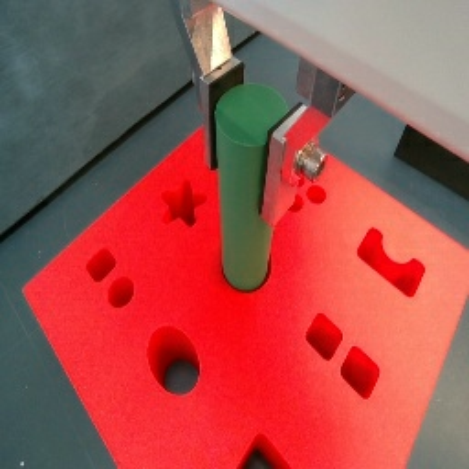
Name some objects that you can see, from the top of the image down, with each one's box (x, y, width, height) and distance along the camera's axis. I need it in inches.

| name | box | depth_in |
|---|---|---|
| black block | [396, 126, 73, 74] | 11.7 |
| red shape sorter board | [26, 132, 443, 337] | 6.7 |

